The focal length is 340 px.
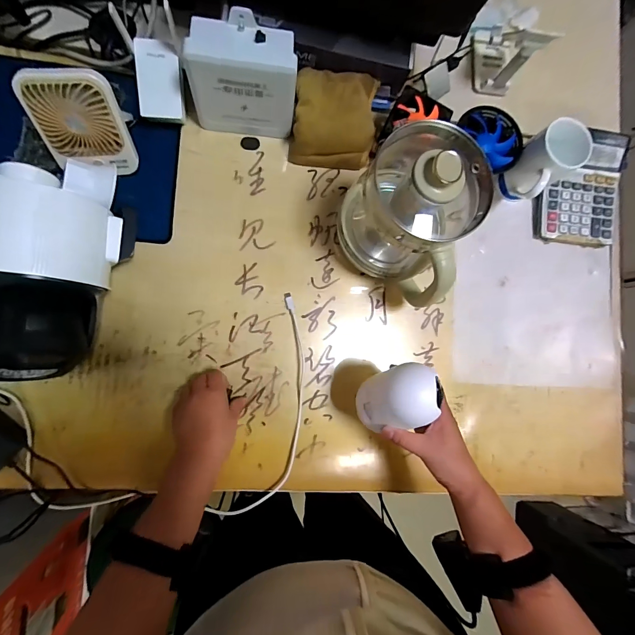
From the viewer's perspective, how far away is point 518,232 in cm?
57.0

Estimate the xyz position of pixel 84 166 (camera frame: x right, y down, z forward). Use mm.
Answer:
(-282, -183, 411)

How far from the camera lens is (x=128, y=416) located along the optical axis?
46.4 cm

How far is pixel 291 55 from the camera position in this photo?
1.357ft

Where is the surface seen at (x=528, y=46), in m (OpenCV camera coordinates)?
(0.306, -0.392, 0.491)

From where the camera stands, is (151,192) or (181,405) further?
(151,192)

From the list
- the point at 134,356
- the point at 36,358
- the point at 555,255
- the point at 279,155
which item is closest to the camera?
the point at 36,358

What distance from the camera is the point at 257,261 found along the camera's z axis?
507 millimetres

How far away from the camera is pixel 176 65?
45.1cm

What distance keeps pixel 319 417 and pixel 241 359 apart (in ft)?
0.468

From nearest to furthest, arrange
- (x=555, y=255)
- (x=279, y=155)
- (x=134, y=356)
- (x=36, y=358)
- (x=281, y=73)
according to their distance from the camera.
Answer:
(x=36, y=358), (x=281, y=73), (x=134, y=356), (x=279, y=155), (x=555, y=255)

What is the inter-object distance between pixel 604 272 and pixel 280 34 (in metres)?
0.620

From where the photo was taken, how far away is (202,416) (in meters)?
0.410

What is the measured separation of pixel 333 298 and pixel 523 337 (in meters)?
0.325

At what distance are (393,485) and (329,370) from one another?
0.195m

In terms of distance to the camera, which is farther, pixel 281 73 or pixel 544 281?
pixel 544 281

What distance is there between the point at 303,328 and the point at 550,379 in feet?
1.372

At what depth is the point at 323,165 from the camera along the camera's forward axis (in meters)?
0.511

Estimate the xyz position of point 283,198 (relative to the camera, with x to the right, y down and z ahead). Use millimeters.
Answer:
(-52, -182, 519)

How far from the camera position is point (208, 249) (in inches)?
19.64

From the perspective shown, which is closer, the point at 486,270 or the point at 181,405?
the point at 181,405

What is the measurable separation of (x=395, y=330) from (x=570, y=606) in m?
0.343

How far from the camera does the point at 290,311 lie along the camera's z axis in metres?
0.504
